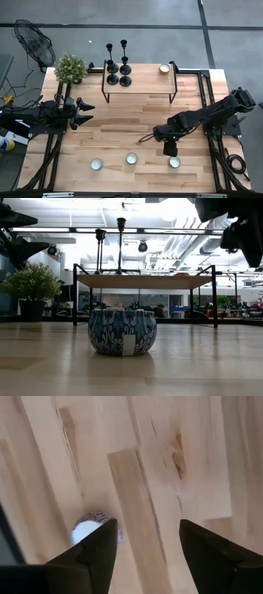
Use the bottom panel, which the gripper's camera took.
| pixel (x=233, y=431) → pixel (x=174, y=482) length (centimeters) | 8.2 |
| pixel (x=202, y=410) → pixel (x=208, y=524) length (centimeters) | 13.1 |
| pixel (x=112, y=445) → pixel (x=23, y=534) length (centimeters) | 20.1 |
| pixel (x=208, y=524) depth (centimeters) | 21.8 |
